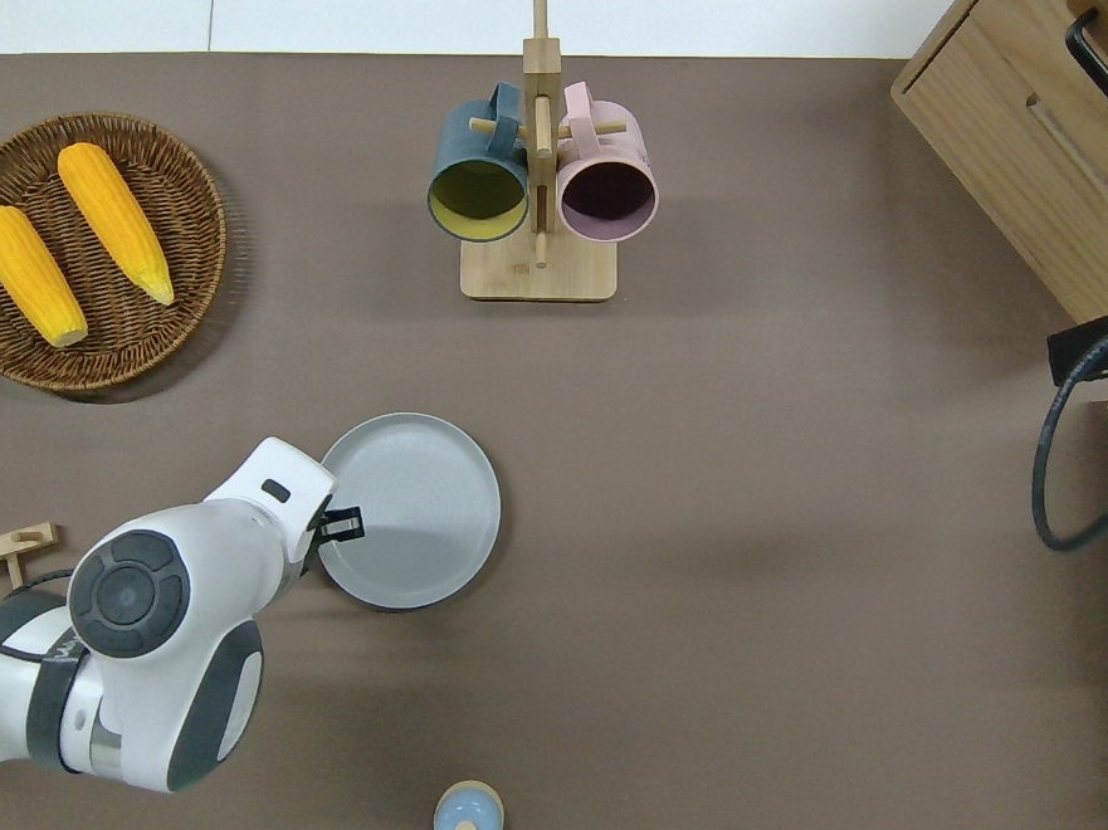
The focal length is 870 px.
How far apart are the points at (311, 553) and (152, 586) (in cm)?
20.9
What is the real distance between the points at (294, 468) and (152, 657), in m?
0.182
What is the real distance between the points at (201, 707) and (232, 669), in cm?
2.6
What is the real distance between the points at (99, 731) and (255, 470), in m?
0.195
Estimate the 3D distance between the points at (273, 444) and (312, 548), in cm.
10.2
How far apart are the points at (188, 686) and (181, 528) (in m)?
0.095
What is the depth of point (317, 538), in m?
0.715
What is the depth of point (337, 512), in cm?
78.0
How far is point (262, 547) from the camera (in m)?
0.595
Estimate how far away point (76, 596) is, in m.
0.493
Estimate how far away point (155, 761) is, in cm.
51.9
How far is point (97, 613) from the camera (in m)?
0.489
